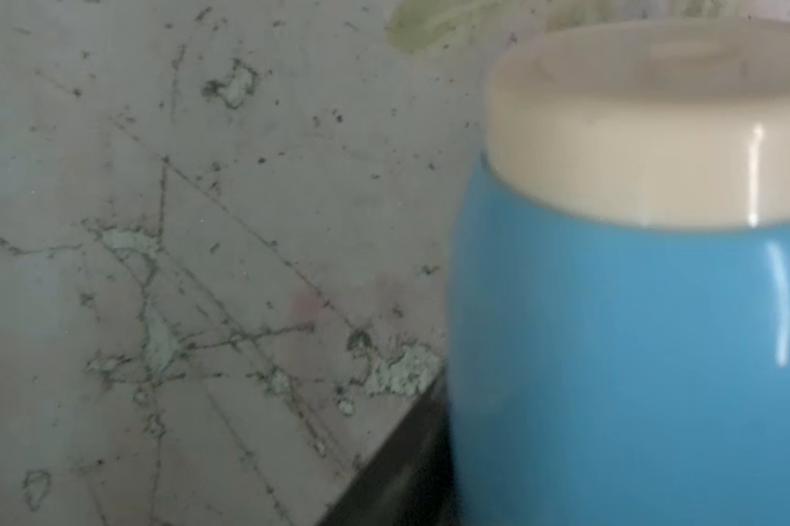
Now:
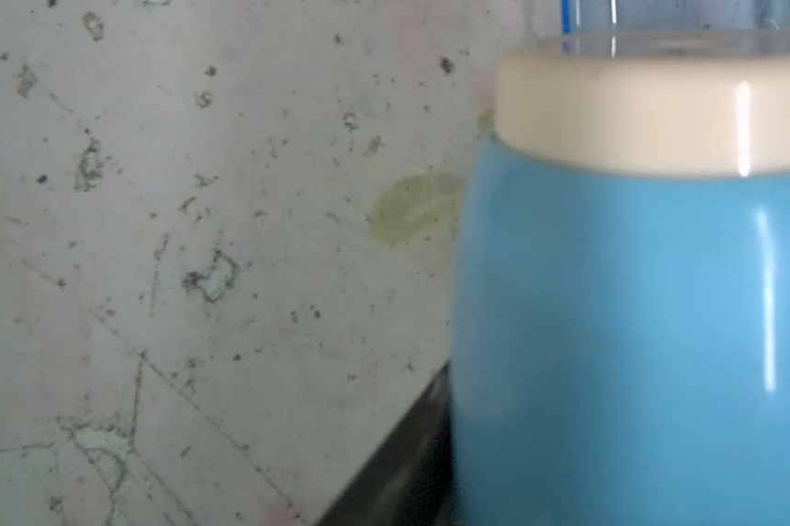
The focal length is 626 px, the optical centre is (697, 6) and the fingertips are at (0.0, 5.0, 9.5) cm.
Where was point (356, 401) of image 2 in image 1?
[380, 198]
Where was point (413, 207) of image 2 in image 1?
[431, 17]
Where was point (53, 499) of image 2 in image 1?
[84, 296]
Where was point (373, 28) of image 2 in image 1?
out of view
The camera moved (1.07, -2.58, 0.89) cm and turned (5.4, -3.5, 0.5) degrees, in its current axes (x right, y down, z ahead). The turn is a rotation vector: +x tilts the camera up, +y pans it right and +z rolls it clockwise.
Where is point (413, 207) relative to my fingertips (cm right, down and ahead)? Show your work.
Same point in image 1: (431, 17)
Lens distortion: small, but non-square pixels can throw off triangulation
Depth by eye ≈ 14.2 cm
Right of the camera ≈ -6.5 cm
Down from the camera ≈ 4.3 cm
Offset = (right, down, depth) − fingertips = (-6.5, 4.3, 14.2) − (0.0, 5.0, 9.5) = (-6.5, -0.7, 4.7) cm
Would closing now pinch that exact spot? no
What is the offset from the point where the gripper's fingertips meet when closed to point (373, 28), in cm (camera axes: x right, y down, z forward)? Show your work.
Same point in image 1: out of view, so can't triangulate
Depth by eye ≈ 14.2 cm
Right of the camera = (x − centre x) × depth / focal length = (373 − 697) × 14.2 / 626 = -7.3 cm
Down from the camera = (y − centre y) × depth / focal length = (28 − 6) × 14.2 / 626 = 0.5 cm
Offset = (right, down, depth) − fingertips = (-7.3, 0.5, 14.2) − (0.0, 5.0, 9.5) = (-7.3, -4.5, 4.7) cm
Would closing now pinch that exact spot? no
